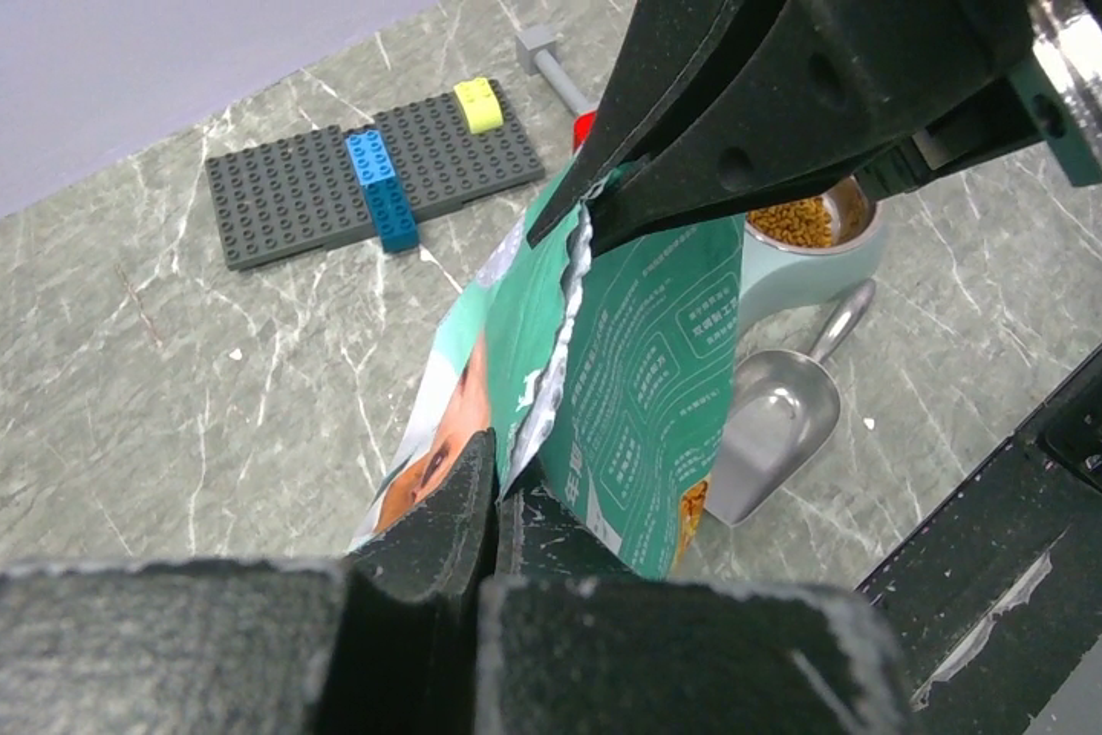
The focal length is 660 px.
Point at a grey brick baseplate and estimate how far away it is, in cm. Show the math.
Position in the image: (286, 192)
Endpoints: (218, 218), (523, 133)
Size in pixels = √((523 - 218)² + (218 - 133)²) = 317 px
Actual size ≈ 28.3 cm
Depth = focal length × actual size / size in pixels = 660 × 28.3 / 317 = 58.9 cm
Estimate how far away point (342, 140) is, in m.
0.615
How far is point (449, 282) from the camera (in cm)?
56.5
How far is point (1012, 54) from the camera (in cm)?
7.5
